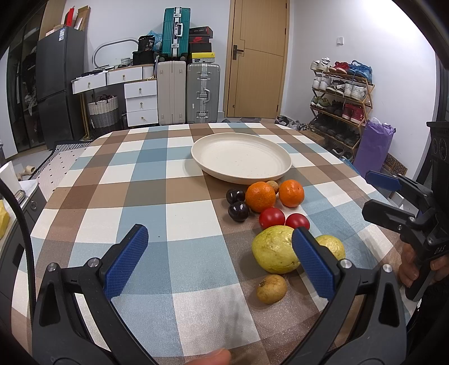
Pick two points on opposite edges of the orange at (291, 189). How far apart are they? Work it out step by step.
True size ≈ 4.0 cm
Edge pixels: (291, 179), (291, 207)
Size in the image = 207 - 179 = 28 px
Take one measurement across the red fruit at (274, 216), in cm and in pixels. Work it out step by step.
True size ≈ 3.2 cm
Edge pixels: (258, 220), (284, 214)
Size in the image = sqrt((284 - 258)^2 + (220 - 214)^2) = 27 px
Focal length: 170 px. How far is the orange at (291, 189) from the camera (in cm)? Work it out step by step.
Distance from the camera = focal length * true size / size in the image = 170 * 4.0 / 28 = 24.3 cm
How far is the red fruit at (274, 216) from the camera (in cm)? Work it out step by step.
Distance from the camera = focal length * true size / size in the image = 170 * 3.2 / 27 = 20.1 cm
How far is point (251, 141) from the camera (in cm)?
40.8
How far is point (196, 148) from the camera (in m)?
0.344
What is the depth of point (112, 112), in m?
1.476
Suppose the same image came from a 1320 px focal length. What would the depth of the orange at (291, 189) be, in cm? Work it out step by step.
Distance from the camera = focal length * true size / size in the image = 1320 * 4.0 / 28 = 188.6 cm
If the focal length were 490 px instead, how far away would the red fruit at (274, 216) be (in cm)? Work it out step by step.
Distance from the camera = focal length * true size / size in the image = 490 * 3.2 / 27 = 58.1 cm
